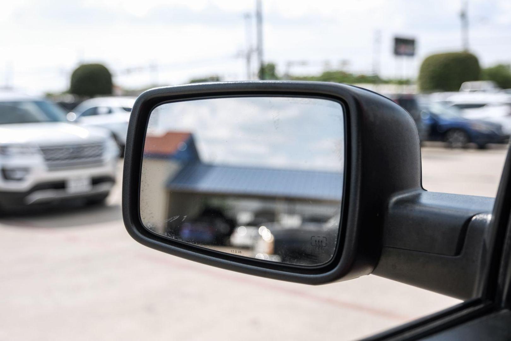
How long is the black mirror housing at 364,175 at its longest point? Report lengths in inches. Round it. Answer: 10 in
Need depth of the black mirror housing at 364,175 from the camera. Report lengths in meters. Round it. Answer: 0.73 m
